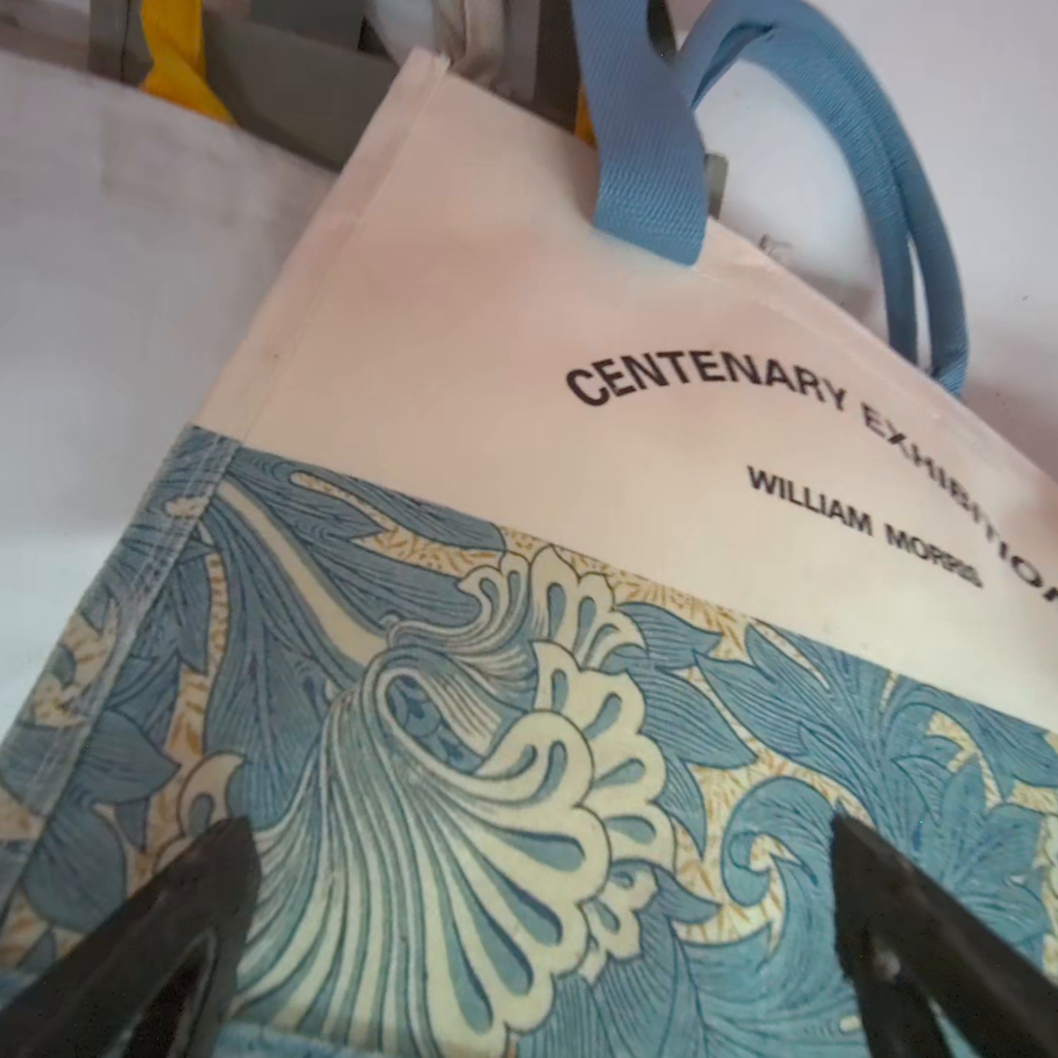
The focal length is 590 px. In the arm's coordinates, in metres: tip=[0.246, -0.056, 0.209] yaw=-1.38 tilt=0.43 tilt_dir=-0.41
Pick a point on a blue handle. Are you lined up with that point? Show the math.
Blue handle: pixel (650, 207)
Spot straight below the gripper: (503, 773)
Offset right in the image ≈ 0.068 m
Offset up in the image ≈ 0.135 m
Image right, in the arm's axes = (cos(yaw), sin(yaw)) = (cos(-1.38), sin(-1.38)) = (0.190, -0.982)
Image up, in the arm's axes = (-sin(yaw), cos(yaw)) = (0.982, 0.190)
Move = offset right · image right + offset up · image up = 0.068 · (0.190, -0.982) + 0.135 · (0.982, 0.190) = (0.145, -0.041) m
Target = tip + move = (0.246, -0.056) + (0.145, -0.041) = (0.391, -0.097) m
Distance to move = √(0.145² + (-0.041)²) = 0.151 m
Lined up (within 0.02 m)? 0.151 ≥ 0.02, so no
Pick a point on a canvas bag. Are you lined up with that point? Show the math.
Canvas bag: pixel (579, 582)
Spot straight below the gripper: (503, 773)
Offset right in the image ≈ 0.024 m
Offset up in the image ≈ 0.030 m
Image right, in the arm's axes = (cos(yaw), sin(yaw)) = (cos(-1.38), sin(-1.38)) = (0.190, -0.982)
Image up, in the arm's axes = (-sin(yaw), cos(yaw)) = (0.982, 0.190)
Move = offset right · image right + offset up · image up = 0.024 · (0.190, -0.982) + 0.030 · (0.982, 0.190) = (0.034, -0.018) m
Target = tip + move = (0.246, -0.056) + (0.034, -0.018) = (0.280, -0.074) m
Distance to move = √(0.034² + (-0.018)²) = 0.038 m
Lined up (within 0.02 m)? 0.038 ≥ 0.02, so no
